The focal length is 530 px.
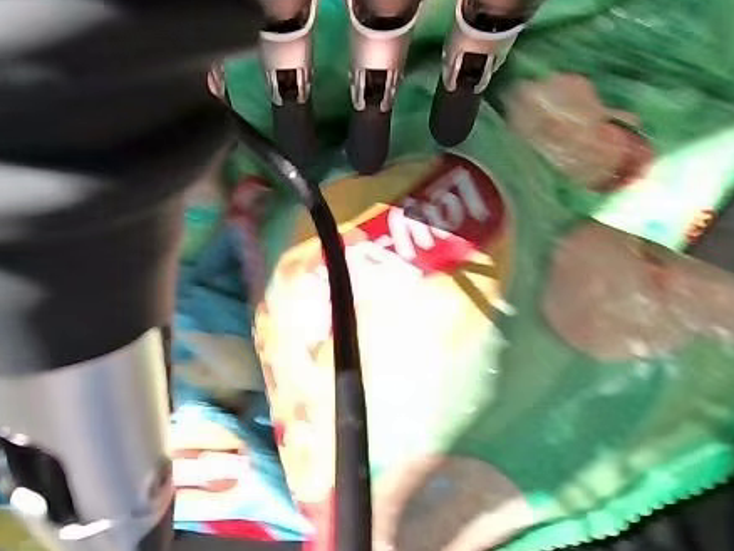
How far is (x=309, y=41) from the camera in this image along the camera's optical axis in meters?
0.144

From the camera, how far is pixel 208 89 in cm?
5.8

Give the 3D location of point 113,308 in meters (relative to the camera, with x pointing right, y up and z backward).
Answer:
(-0.030, -0.004, -0.060)

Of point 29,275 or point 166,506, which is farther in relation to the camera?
point 166,506

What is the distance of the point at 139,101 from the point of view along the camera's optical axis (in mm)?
49

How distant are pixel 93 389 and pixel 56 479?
0.056 feet

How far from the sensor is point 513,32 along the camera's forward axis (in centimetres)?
13.5

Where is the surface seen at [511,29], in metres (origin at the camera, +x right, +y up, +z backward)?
(0.034, 0.059, -0.132)

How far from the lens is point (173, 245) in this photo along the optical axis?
0.206 ft

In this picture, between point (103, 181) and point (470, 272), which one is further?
point (470, 272)

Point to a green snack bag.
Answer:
[587,265]

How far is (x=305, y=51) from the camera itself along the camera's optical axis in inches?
5.76

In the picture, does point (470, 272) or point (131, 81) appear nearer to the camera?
point (131, 81)

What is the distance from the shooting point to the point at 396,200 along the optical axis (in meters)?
0.185

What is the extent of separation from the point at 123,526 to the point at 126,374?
0.031 metres

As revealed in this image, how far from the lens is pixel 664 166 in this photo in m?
0.241
